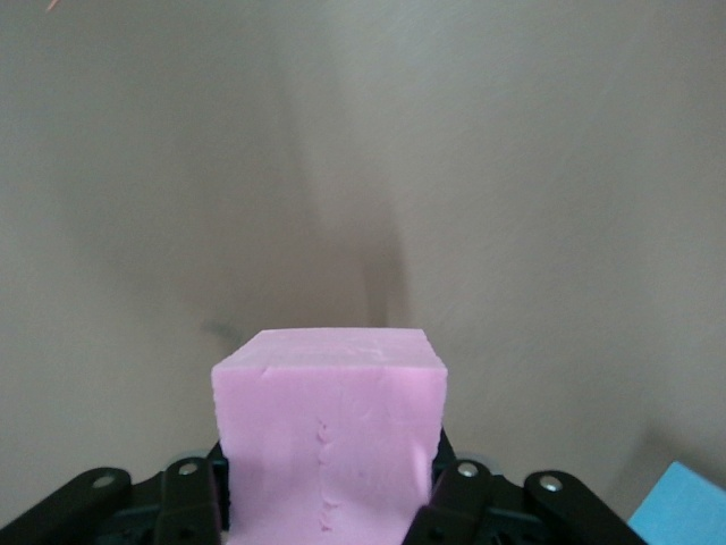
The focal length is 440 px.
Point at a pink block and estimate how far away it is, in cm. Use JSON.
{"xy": [329, 413], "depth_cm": 11.6}
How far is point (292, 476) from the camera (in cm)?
11.8
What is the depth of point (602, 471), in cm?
22.0
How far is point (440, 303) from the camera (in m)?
0.209
